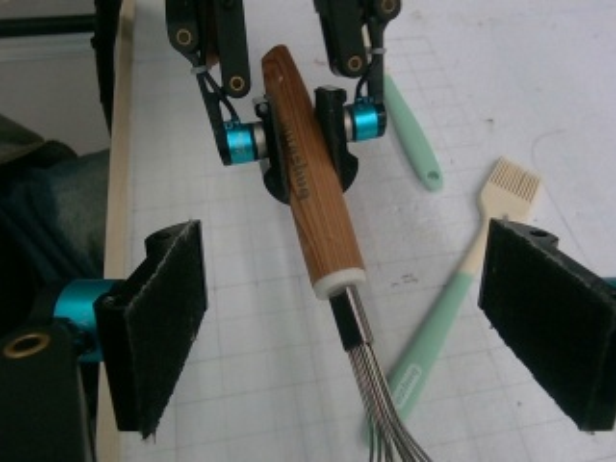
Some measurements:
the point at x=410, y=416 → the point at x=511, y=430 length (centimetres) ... 5
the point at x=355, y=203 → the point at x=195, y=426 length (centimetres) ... 16
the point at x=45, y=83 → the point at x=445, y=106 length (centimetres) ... 127
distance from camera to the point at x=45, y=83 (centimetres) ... 119
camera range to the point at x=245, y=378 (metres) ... 0.22
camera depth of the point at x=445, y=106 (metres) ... 0.31
